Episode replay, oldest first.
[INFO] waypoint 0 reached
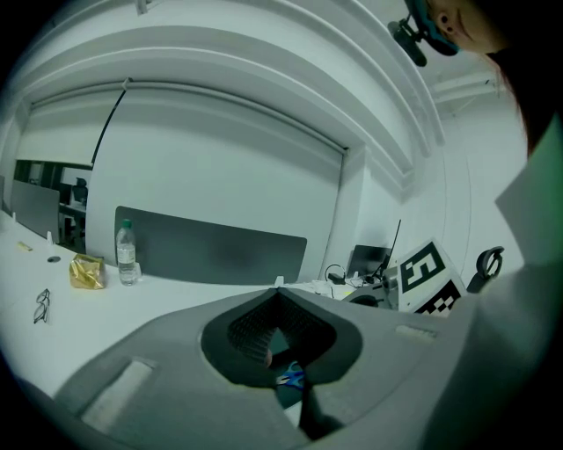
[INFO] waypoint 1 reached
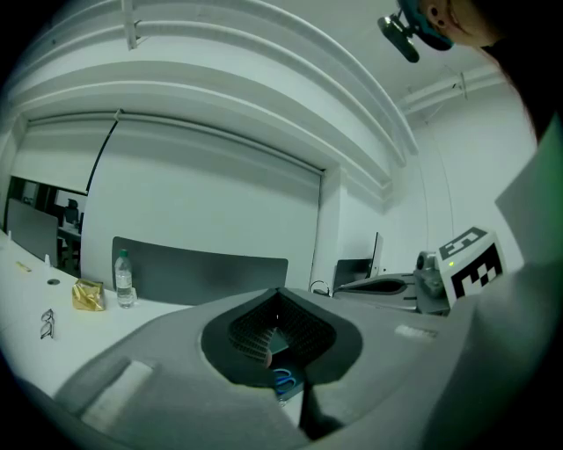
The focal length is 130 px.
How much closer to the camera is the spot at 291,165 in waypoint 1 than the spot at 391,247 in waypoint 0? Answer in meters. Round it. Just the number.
0.25
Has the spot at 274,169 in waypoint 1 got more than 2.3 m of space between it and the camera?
no
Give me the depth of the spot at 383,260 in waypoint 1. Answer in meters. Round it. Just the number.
1.44
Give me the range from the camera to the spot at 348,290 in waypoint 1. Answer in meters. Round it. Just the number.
0.16
